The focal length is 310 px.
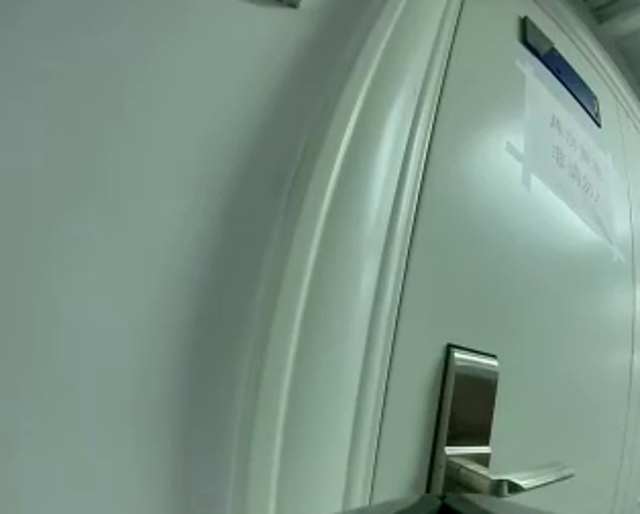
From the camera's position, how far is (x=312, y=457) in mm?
195

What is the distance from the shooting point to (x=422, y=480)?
8.74 inches

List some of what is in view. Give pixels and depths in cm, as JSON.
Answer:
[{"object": "lock plate", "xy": [471, 406], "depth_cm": 24.4}]

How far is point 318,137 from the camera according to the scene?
0.832 feet

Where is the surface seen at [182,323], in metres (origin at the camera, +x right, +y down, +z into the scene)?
(-0.091, 0.039, 0.203)

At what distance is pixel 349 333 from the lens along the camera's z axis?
230mm

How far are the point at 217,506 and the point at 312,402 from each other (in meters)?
0.100

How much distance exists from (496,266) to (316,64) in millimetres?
271

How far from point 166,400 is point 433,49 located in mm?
435

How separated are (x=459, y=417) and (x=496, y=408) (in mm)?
64

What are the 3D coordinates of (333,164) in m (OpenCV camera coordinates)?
(0.008, -0.069, 0.237)

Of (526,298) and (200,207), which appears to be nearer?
(200,207)

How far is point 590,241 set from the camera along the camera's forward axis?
0.383 metres

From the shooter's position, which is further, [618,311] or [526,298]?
[618,311]

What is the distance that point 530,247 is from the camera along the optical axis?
33.0 cm

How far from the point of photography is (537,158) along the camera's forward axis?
1.235 feet

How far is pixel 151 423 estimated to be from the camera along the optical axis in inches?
7.13

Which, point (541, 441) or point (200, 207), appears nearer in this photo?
point (200, 207)
